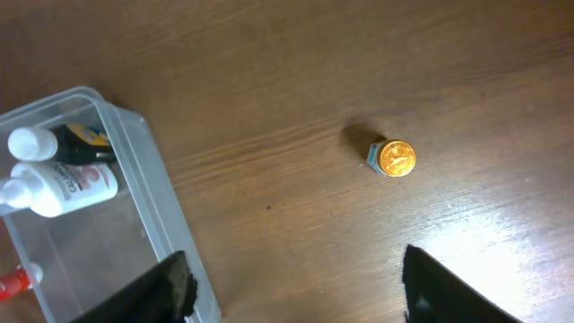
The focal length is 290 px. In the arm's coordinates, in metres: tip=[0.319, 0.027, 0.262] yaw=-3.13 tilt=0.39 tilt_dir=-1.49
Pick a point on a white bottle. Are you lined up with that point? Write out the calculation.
White bottle: at (55, 187)
Spot straight below the gripper: (291, 178)
Error right in the image ~ -0.229 m
Error up in the image ~ -0.001 m
Image right, in the arm's axes = (cos(yaw), sin(yaw)) = (cos(-3.13), sin(-3.13)) = (-1.000, -0.012)
Image up, in the arm's axes = (-sin(yaw), cos(yaw)) = (0.012, -1.000)
Move = error right * image right + error up * image up = -0.229 * (-1.000, -0.012) + (-0.001) * (0.012, -1.000) = (0.229, 0.004) m
Goal = tip + move = (0.319, 0.027) + (0.229, 0.004) = (0.548, 0.031) m
Distance to move = sqrt(0.229**2 + 0.004**2) = 0.229 m
Lined up (within 0.02 m)? 0.229 >= 0.02, so no
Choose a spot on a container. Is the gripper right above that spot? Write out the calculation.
Container: at (96, 246)
Spot straight below the gripper: (291, 178)
Error right in the image ~ -0.257 m
Error up in the image ~ -0.092 m
Image right, in the arm's axes = (cos(yaw), sin(yaw)) = (cos(-3.13), sin(-3.13)) = (-1.000, -0.012)
Image up, in the arm's axes = (-sin(yaw), cos(yaw)) = (0.012, -1.000)
Move = error right * image right + error up * image up = -0.257 * (-1.000, -0.012) + (-0.092) * (0.012, -1.000) = (0.256, 0.095) m
Goal = tip + move = (0.319, 0.027) + (0.256, 0.095) = (0.575, 0.122) m
Distance to move = sqrt(0.256**2 + 0.095**2) = 0.273 m
Lined up (within 0.02 m)? 0.273 >= 0.02, so no
